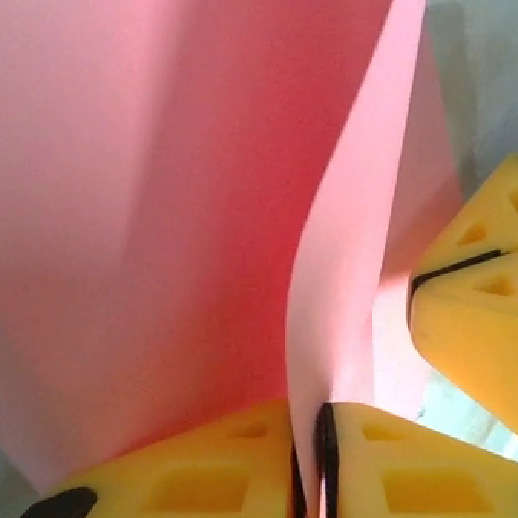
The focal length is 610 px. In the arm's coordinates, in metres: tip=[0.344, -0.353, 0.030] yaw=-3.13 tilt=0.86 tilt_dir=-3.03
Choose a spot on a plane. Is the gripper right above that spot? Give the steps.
Plane: pixel (140, 173)
Going straight down, the gripper lands at: (276, 402)
Gap right in the picture ≈ -0.020 m
Gap up in the picture ≈ 0.045 m
Picture right, in the arm's axes = (cos(yaw), sin(yaw)) = (cos(-3.13), sin(-3.13)) = (-1.000, -0.012)
Picture up, in the arm's axes = (-sin(yaw), cos(yaw)) = (0.012, -1.000)
Move = gap right × picture right + gap up × picture up = -0.020 × (-1.000, -0.012) + 0.045 × (0.012, -1.000) = (0.021, -0.045) m
New position = tip + move = (0.344, -0.353) + (0.021, -0.045) = (0.365, -0.398) m
Length of the move = √(0.021² + (-0.045)²) = 0.050 m
Lined up (within 0.02 m)? 0.050 ≥ 0.02, so no
